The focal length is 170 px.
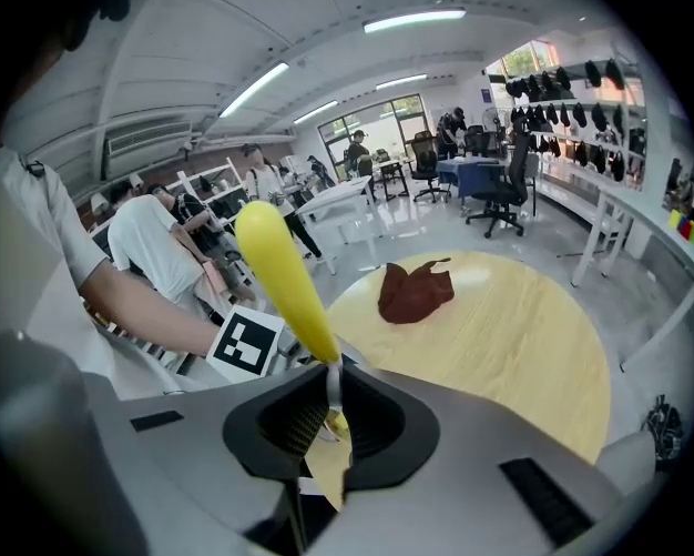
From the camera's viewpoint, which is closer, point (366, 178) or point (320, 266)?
point (366, 178)

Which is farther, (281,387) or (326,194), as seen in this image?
(326,194)

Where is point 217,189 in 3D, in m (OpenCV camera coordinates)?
(-2.016, -1.412, 2.053)

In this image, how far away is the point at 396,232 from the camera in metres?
2.15

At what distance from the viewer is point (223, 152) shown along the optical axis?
2.43 m

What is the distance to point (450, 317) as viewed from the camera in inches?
11.34

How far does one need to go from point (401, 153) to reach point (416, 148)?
176.3 cm

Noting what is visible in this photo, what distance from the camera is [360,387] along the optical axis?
77 mm

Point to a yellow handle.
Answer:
(285, 278)

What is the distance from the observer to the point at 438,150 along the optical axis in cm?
231.8

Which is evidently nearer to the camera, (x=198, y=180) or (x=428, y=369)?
(x=428, y=369)

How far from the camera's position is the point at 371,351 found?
29.3 centimetres

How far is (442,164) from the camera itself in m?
1.99

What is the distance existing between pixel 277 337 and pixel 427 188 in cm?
389.4

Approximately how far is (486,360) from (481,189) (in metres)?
1.96

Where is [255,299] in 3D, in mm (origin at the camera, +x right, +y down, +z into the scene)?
(-1050, 241, 1769)

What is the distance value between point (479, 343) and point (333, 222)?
5.031ft

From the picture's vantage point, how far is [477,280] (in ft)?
1.07
